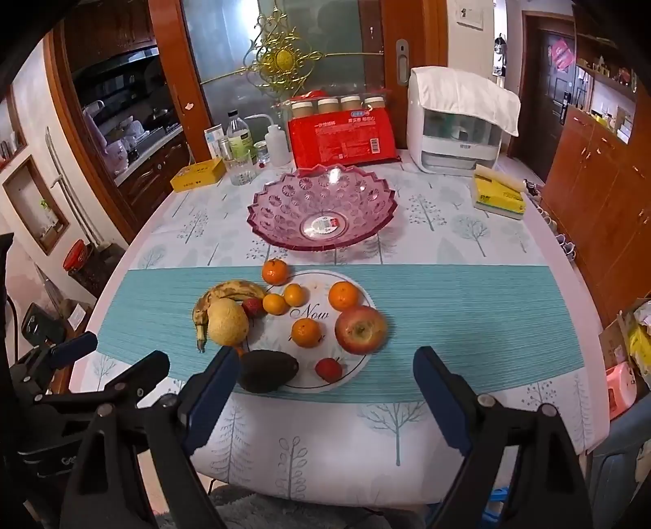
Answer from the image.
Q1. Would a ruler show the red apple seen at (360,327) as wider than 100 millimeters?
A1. No.

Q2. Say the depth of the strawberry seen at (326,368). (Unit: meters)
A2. 0.295 meters, roughly.

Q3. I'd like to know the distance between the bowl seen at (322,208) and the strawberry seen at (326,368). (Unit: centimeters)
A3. Best guess: 35.5 centimeters.

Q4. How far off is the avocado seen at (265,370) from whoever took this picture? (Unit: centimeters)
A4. Depth: 28.0 centimeters.

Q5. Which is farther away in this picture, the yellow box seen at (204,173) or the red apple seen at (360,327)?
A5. The yellow box is the more distant one.

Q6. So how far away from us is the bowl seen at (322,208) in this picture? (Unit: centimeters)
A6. That's 53.0 centimeters.

